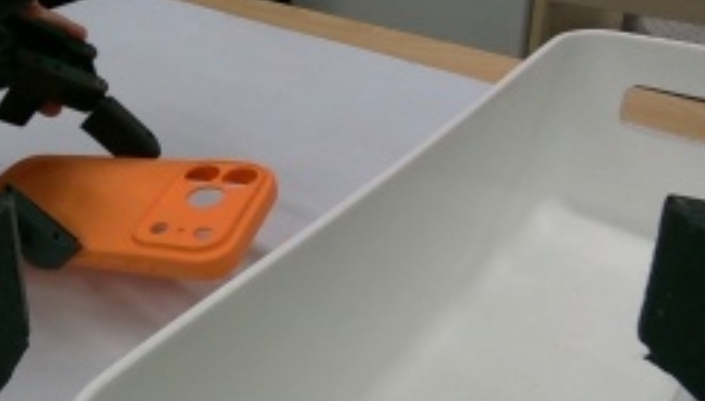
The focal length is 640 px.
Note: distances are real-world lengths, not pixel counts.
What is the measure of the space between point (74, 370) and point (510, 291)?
18.9 cm

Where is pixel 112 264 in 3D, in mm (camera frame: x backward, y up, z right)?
(-252, -27, -99)

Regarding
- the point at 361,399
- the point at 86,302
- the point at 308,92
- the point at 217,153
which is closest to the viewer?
the point at 361,399

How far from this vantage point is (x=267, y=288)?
168mm

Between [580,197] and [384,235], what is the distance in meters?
0.156

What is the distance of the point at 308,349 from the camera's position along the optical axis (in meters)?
0.195

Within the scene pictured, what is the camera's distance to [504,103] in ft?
0.835

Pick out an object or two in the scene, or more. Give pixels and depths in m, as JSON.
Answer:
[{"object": "bin", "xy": [475, 308], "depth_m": 0.280}]

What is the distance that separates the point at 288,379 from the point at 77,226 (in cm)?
13.1

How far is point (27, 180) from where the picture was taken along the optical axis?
11.71 inches

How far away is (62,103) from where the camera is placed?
0.305 meters

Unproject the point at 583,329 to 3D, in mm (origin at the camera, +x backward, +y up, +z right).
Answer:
(-272, -52, 92)

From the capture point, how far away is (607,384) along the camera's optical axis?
249 mm

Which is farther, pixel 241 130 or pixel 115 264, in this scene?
pixel 241 130

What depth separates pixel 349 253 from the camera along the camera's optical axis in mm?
195

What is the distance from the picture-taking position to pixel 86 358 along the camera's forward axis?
0.261 m

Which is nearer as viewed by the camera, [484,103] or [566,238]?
[484,103]

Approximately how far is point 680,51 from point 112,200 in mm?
249
